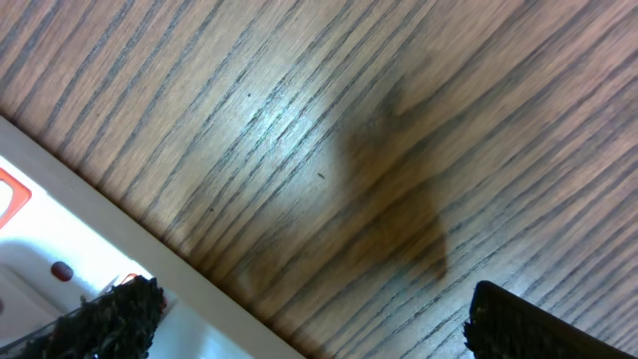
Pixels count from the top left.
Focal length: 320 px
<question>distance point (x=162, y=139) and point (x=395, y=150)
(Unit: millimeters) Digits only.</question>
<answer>81</answer>
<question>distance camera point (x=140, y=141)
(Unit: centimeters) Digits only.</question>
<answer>11.5</answer>
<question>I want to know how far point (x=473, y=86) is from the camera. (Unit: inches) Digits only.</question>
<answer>4.0</answer>
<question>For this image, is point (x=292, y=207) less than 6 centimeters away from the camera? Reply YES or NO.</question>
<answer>NO.</answer>
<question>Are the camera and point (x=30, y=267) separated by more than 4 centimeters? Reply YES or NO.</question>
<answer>YES.</answer>
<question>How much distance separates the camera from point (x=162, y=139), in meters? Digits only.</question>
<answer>0.114</answer>
